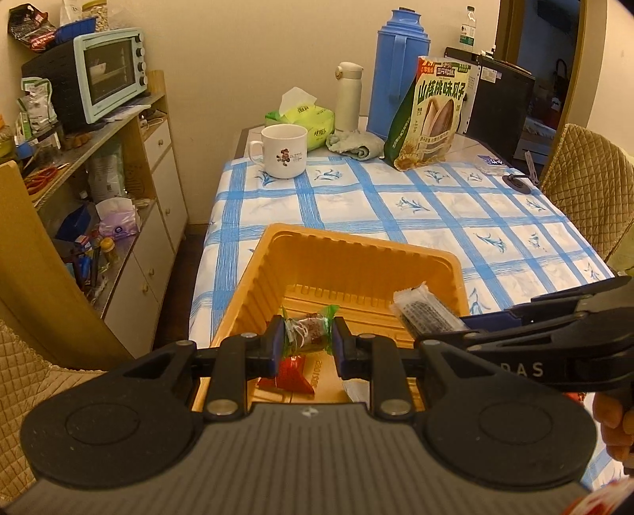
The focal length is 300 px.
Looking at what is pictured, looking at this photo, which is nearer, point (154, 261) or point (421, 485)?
point (421, 485)

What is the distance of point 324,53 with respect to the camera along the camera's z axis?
997mm

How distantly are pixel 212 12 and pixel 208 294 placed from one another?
111.7 centimetres

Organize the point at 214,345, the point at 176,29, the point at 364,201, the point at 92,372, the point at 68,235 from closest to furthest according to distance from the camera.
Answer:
the point at 214,345
the point at 364,201
the point at 92,372
the point at 68,235
the point at 176,29

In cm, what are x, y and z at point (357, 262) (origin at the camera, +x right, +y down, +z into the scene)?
(5.2, 1.3, 31.4)

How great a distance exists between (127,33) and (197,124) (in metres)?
0.541

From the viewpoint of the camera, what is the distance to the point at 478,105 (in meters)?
0.872

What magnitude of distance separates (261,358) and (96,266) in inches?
29.90

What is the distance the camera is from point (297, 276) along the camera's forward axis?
1.096 feet

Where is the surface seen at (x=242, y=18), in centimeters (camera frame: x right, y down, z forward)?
(-25.6, -89.3, 86.0)

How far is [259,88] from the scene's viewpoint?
1.079m

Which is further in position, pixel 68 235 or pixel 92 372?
pixel 68 235

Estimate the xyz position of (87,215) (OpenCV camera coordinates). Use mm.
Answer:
(-736, -116, 777)

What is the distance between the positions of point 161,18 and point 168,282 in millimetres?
1111

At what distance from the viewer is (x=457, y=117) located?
21.96 inches

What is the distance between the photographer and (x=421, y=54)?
50.6 cm

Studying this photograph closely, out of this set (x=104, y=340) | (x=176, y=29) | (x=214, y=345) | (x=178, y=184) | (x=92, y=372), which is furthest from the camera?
(x=178, y=184)

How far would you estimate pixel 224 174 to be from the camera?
543 mm

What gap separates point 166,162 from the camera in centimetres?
112.5

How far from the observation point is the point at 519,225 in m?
0.463

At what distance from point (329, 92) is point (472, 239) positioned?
0.961 m

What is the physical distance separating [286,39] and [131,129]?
0.675m

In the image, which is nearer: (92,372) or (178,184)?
(92,372)
